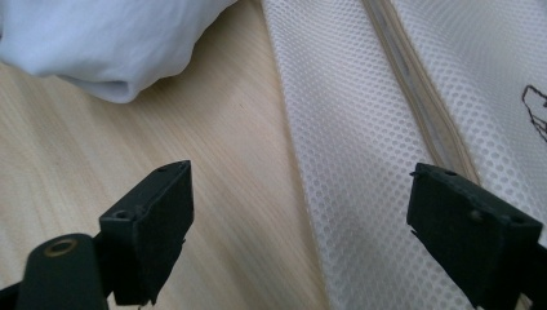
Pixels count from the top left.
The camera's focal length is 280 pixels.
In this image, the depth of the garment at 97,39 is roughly 11.2 centimetres.
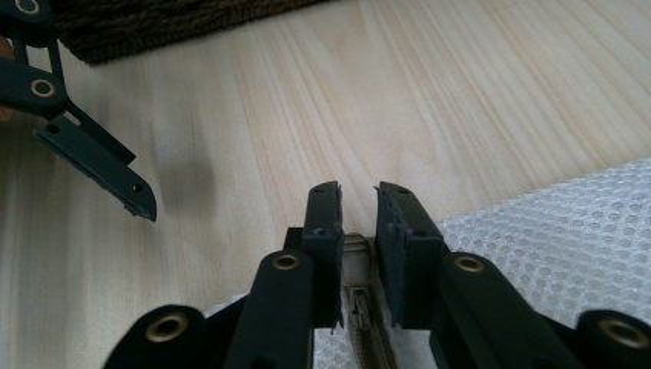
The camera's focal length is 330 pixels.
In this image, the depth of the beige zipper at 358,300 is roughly 9.4 centimetres.
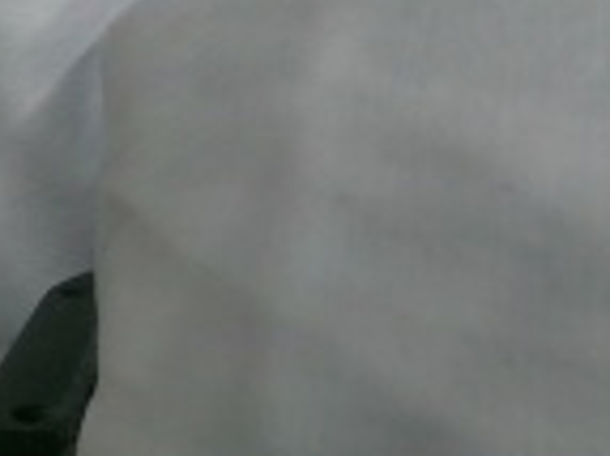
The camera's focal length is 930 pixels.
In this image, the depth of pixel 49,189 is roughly 10.7 centimetres.
